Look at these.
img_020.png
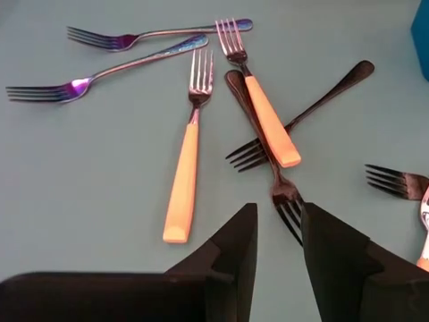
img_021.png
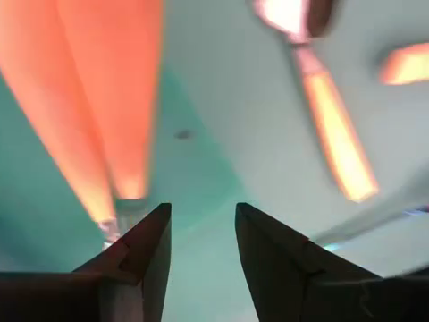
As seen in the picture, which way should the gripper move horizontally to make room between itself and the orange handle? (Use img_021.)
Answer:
left
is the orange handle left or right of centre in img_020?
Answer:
right
